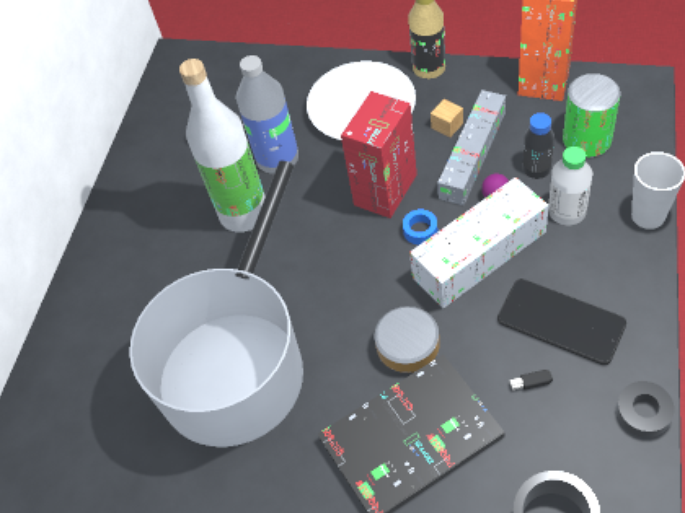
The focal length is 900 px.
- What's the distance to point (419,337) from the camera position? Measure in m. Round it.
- 1.2 metres
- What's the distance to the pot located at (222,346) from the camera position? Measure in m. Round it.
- 1.2 metres
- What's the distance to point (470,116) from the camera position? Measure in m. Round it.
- 1.4 metres
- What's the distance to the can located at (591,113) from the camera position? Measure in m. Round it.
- 1.3 metres
